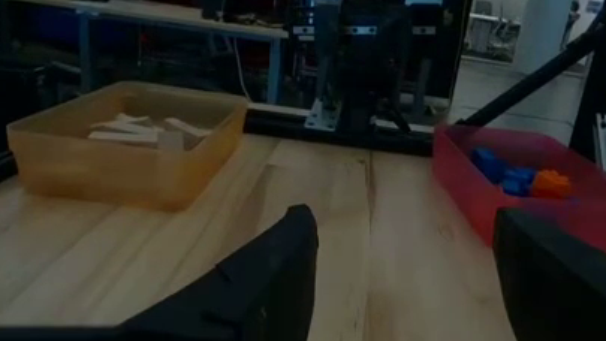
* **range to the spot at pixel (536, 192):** 54.1 cm
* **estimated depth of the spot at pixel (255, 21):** 309.3 cm
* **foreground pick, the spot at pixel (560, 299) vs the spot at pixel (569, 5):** the spot at pixel (560, 299)
